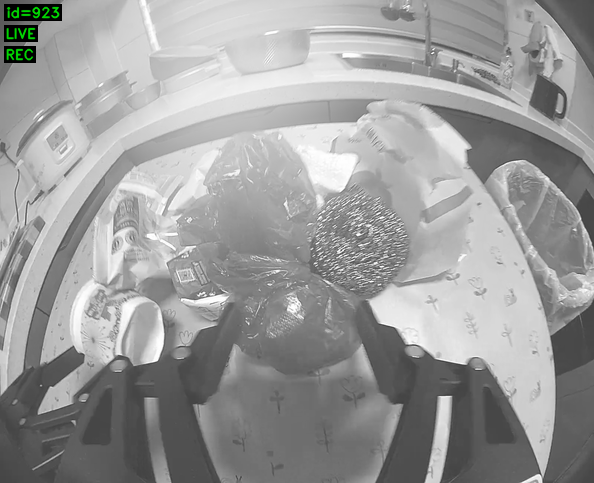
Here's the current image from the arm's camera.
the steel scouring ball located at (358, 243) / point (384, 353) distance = 0.087 m.
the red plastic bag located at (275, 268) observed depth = 0.119 m.
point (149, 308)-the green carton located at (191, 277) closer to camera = Point (149, 308).
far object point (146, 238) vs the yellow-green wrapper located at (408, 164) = Point (146, 238).
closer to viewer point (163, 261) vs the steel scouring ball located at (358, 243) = The steel scouring ball located at (358, 243).
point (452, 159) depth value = 0.126 m.
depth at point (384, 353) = 0.076 m.
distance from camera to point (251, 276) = 0.122 m.
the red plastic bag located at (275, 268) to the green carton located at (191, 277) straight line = 0.078 m.
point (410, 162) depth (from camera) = 0.137 m.
